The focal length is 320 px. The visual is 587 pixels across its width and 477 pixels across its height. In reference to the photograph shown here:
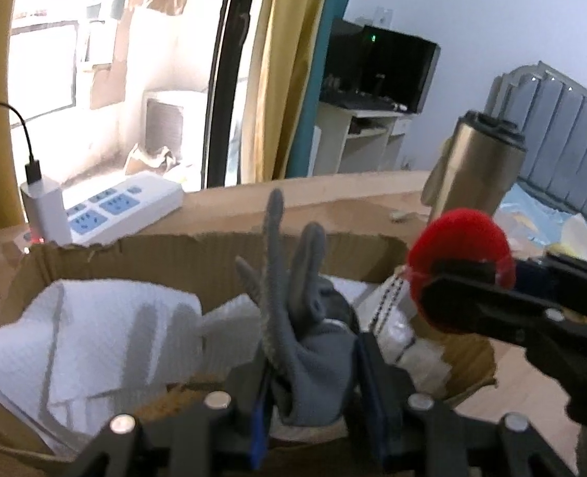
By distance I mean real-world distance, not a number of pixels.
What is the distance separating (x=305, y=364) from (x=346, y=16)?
7.286 feet

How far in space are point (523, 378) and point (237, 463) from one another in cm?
26.5

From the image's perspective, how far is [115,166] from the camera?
81.78 inches

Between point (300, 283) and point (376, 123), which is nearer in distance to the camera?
point (300, 283)

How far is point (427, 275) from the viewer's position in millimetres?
113

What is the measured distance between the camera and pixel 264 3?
0.779 metres

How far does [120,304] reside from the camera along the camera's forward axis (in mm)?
148

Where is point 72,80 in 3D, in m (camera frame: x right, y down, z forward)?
(-1.492, -1.079, 1.555)

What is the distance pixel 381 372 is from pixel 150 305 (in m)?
0.134

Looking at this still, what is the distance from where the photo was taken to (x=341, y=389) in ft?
0.298

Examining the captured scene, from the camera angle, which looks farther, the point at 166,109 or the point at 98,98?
the point at 166,109

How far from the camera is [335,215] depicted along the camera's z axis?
1.260ft

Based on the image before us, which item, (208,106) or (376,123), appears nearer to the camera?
(208,106)

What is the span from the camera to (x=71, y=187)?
5.856ft

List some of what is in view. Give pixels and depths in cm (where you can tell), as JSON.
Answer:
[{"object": "white towel", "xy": [99, 332], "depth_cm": 12.9}, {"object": "bead chain", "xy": [383, 303]}, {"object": "grey glove", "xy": [307, 342], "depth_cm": 9.9}, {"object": "cardboard box", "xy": [193, 249], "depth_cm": 18.7}]

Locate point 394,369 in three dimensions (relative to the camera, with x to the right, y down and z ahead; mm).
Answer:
(31, 41, 90)

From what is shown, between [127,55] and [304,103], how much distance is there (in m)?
1.677

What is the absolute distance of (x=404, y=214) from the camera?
0.408 m
